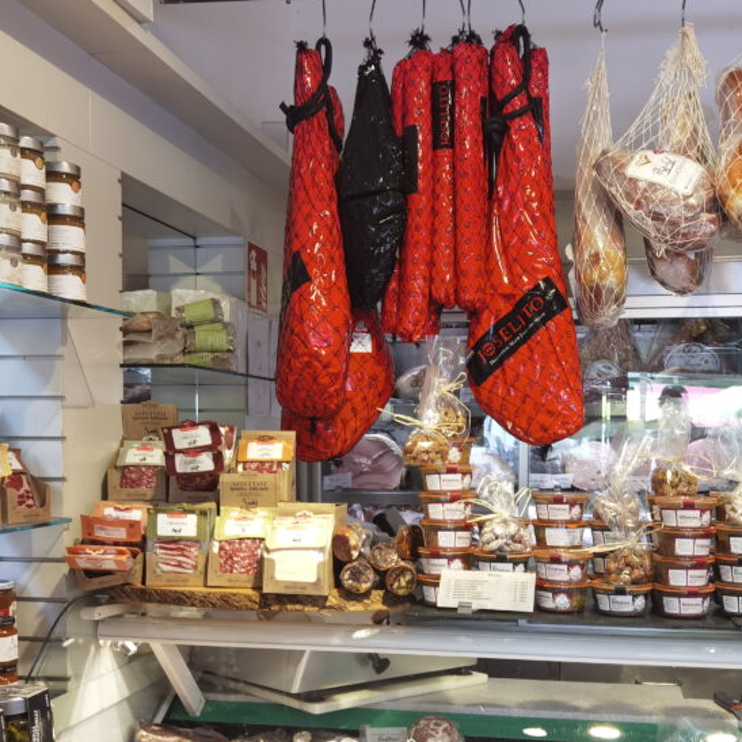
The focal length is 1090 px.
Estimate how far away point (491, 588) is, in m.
2.570
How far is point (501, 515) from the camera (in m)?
2.652
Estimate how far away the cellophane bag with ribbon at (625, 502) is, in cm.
267.8
